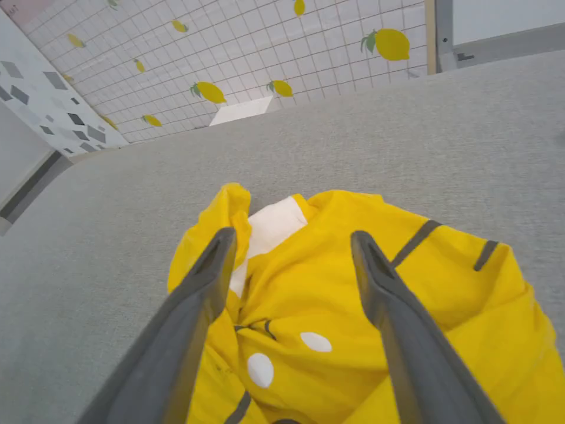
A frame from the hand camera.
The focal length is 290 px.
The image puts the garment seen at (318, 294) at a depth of 0.181 m.
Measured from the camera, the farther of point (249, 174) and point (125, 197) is point (125, 197).
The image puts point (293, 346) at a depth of 0.165 m.
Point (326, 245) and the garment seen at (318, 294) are 0.038 m apart.
